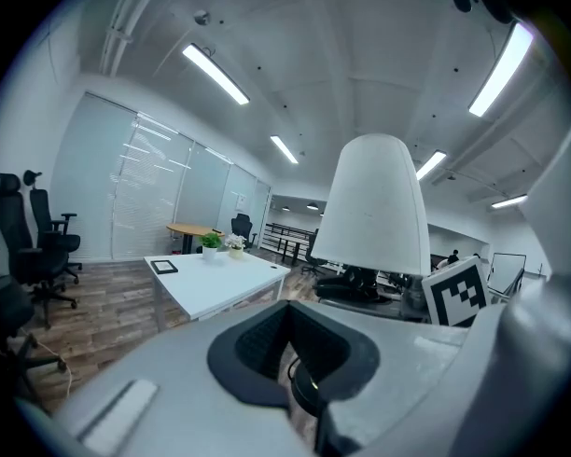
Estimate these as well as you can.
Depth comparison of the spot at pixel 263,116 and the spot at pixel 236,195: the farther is the spot at pixel 236,195.
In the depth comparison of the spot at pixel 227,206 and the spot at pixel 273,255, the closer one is the spot at pixel 227,206.
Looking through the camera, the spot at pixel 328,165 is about 3.89 metres away.
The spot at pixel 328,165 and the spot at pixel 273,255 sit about 3.29 metres from each other.
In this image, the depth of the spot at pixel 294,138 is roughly 3.46 metres.
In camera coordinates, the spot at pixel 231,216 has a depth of 3.53 metres.
